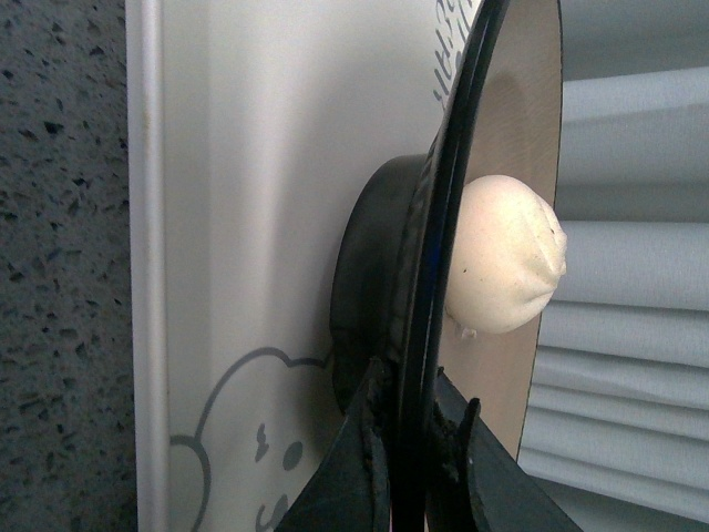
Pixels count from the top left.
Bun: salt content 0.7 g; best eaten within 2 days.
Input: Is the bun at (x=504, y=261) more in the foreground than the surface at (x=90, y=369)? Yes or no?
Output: No
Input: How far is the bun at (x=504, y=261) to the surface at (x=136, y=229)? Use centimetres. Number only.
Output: 10.4
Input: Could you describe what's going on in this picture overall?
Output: The camera looks sideways across a white surface printed with a cartoon face, where a dark-rimmed dish on a black base holds a pale bun. Dark gripper fingers reach in from the bottom edge. There is speckled dark stone on one side and pale grey folded fabric on the other.
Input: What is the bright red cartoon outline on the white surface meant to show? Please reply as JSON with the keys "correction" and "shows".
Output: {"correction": "the outline is grey, not red", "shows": "a cartoon animal face"}
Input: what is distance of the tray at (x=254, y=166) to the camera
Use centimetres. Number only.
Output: 11.8
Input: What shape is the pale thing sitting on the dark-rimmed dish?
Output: Rounded, like a slightly squashed ball
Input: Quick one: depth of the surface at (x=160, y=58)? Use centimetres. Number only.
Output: 8.5
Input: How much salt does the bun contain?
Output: 0.7 g
